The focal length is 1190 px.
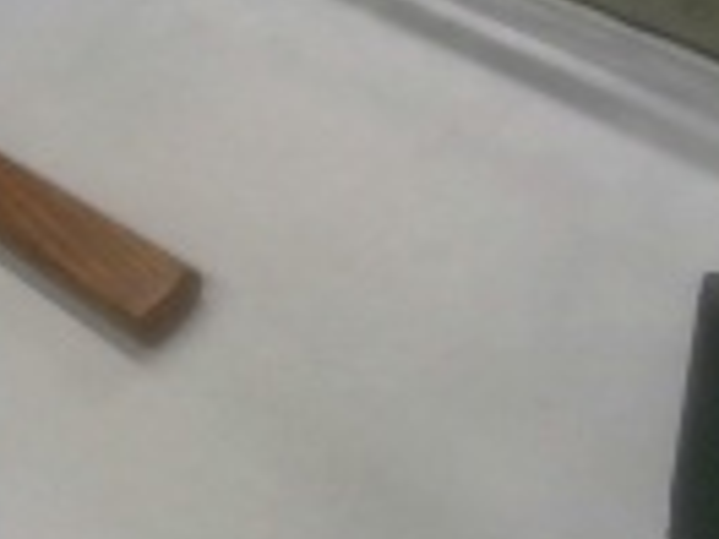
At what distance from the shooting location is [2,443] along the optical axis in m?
0.204

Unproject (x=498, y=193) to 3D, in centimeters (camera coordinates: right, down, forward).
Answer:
(2.5, -1.4, 22.9)

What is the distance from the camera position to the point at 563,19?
0.254 metres

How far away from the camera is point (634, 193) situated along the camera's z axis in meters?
0.226

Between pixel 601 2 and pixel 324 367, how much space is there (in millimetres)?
98

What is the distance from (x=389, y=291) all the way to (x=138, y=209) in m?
0.054

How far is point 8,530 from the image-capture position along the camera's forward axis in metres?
0.194

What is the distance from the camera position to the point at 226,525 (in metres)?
0.193

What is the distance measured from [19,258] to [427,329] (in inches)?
3.19

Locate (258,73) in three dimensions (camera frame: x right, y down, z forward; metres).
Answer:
(-0.022, -0.042, 0.252)

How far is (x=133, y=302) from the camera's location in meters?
0.209

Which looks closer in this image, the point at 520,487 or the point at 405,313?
the point at 520,487

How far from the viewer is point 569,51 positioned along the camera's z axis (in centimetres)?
24.9

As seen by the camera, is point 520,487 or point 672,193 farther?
point 672,193

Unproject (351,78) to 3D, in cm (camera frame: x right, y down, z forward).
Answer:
(-0.2, -4.0, 24.9)

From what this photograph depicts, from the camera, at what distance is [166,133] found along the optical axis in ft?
0.802

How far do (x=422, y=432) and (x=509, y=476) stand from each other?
0.62 inches

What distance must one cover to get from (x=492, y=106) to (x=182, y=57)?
68mm

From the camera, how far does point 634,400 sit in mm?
202

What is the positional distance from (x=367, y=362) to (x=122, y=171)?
6.8cm
